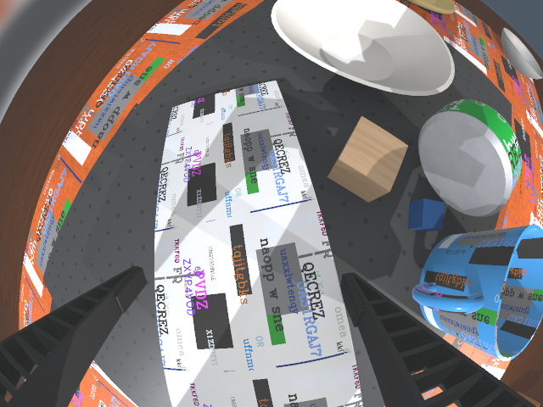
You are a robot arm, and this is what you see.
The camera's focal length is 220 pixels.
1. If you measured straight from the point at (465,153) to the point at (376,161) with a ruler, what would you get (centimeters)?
about 7cm
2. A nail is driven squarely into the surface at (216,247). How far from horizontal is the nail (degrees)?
about 73 deg
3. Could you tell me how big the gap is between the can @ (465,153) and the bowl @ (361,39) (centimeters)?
about 1cm
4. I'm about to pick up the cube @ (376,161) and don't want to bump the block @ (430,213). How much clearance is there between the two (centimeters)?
about 3cm
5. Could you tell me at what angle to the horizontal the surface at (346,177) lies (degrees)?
about 90 deg
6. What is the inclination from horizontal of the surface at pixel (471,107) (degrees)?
about 45 deg
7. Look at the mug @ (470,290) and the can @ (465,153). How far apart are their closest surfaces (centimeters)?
about 1cm
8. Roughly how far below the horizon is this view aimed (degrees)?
about 80 deg
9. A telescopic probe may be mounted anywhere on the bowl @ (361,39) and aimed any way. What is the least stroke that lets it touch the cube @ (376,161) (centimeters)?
about 2cm
